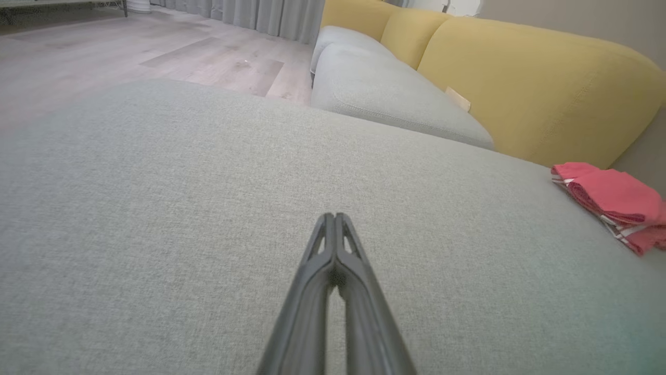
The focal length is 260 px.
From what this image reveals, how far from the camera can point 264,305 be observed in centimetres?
17.5

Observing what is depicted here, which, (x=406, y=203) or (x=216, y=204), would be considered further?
(x=406, y=203)

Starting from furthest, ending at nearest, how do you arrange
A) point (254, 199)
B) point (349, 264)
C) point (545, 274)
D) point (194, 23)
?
1. point (194, 23)
2. point (545, 274)
3. point (254, 199)
4. point (349, 264)

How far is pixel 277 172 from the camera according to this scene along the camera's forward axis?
273mm

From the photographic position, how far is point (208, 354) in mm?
149

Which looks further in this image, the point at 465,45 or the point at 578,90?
the point at 465,45

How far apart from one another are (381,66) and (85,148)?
109.3 cm

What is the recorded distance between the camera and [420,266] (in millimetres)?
228

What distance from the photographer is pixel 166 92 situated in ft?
1.227

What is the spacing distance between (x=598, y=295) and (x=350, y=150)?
0.329 meters

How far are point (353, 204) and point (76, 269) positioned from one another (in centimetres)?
21.9

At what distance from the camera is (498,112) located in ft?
2.795

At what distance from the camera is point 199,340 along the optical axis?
0.152 m

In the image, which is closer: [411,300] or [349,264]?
[349,264]

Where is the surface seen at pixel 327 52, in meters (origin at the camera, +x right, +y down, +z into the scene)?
(-0.028, -0.761, 1.318)

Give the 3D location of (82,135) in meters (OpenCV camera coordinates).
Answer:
(-0.262, -0.066, 0.255)

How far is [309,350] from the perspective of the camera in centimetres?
5.6

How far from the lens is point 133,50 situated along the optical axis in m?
1.550

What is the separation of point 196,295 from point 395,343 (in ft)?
0.514

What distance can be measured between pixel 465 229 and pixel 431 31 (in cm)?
168.7

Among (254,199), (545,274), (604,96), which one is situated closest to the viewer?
(254,199)

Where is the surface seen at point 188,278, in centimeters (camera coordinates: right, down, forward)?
(-9.9, 5.5, 17.2)

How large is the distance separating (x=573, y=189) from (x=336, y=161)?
429 mm
